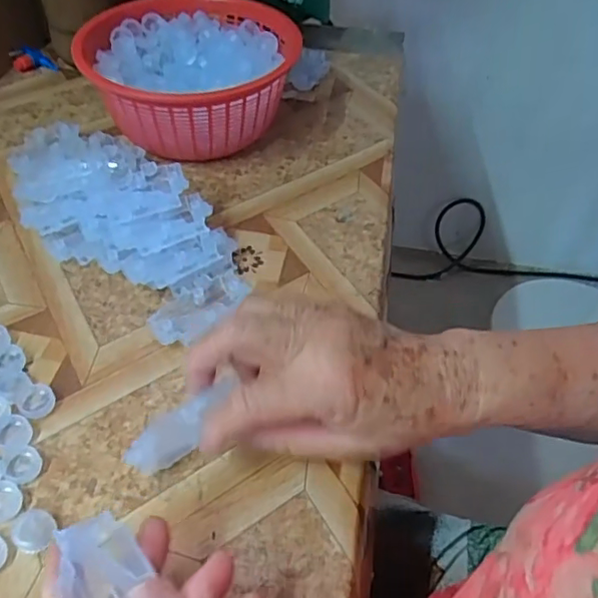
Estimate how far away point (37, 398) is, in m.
0.341
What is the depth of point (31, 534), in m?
0.289
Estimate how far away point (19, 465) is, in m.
0.314
